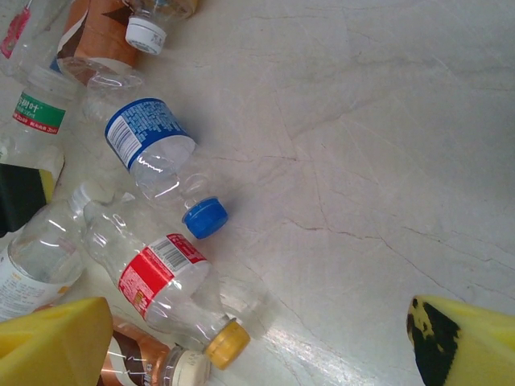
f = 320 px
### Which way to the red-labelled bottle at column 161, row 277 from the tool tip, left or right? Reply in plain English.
Confirmed: left.

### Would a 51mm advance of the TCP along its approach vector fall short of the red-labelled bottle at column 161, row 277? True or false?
True

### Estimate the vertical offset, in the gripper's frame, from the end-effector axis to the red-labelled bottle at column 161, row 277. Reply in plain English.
Shift 71mm down.

